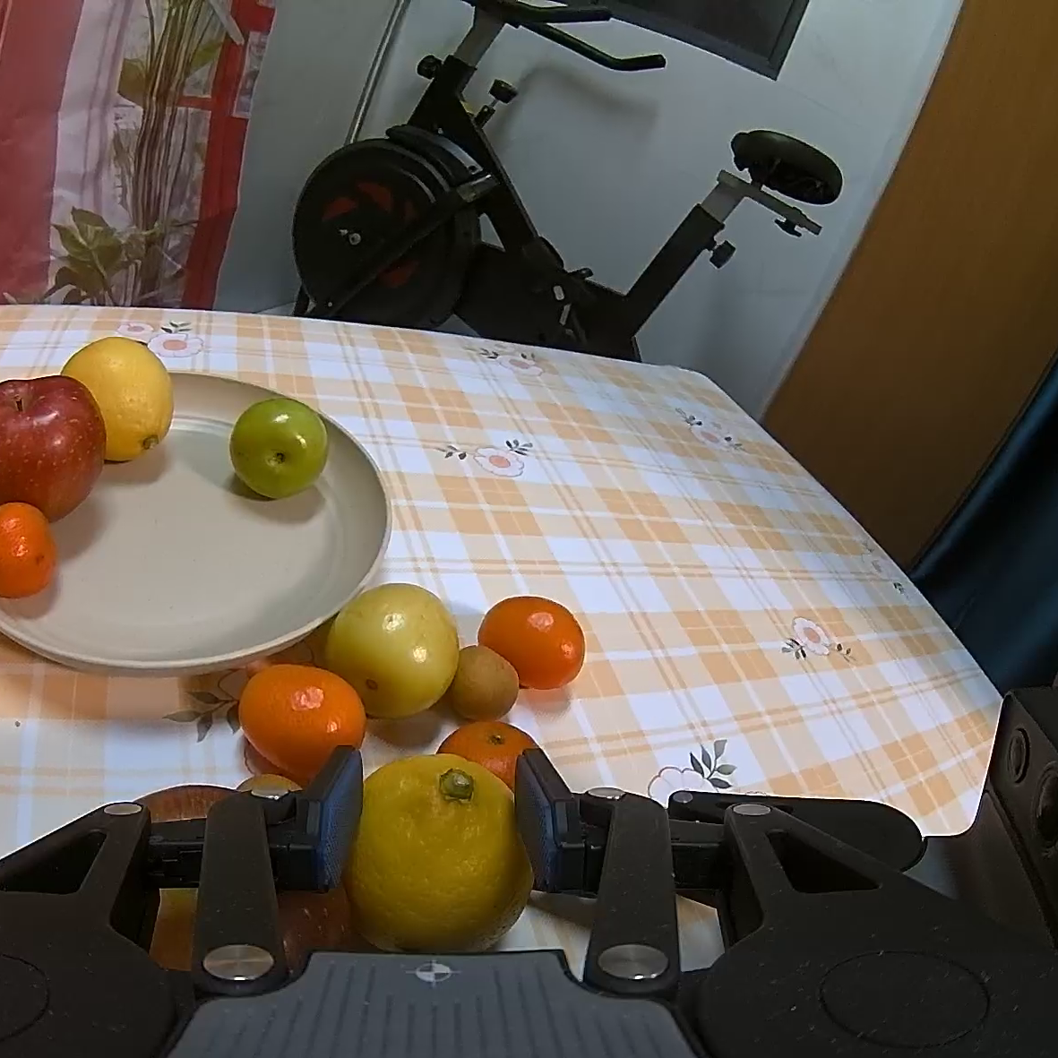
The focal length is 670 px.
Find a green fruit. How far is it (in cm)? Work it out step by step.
Pixel: (396, 640)
Edges: (354, 599), (439, 698)
Apparent size = sqrt((439 - 354)**2 + (698 - 599)**2) = 130 px
Actual size ~ 4.4 cm
Distance = focal length * actual size / apparent size = 670 * 4.4 / 130 = 22.7 cm
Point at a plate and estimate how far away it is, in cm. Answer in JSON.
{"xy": [182, 572], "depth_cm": 25.9}
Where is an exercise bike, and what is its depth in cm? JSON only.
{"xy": [386, 216], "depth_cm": 122.9}
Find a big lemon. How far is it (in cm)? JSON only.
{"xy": [123, 374], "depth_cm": 26.3}
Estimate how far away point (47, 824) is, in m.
0.176
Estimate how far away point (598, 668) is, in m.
0.293
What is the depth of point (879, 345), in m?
0.682
